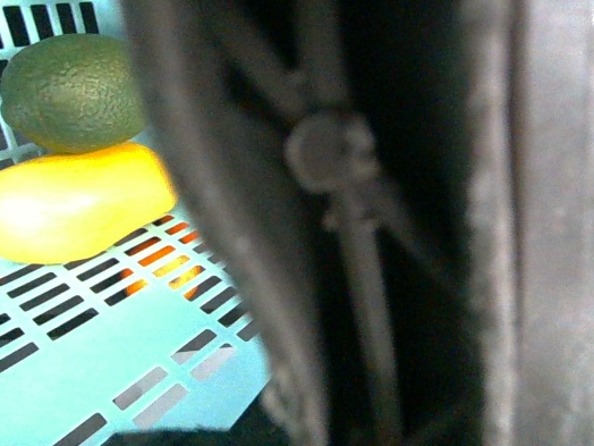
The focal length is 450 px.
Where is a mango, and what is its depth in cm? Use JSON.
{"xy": [75, 201], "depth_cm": 23.6}
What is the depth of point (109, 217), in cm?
24.6
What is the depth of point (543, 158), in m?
0.067
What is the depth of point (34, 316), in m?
0.236
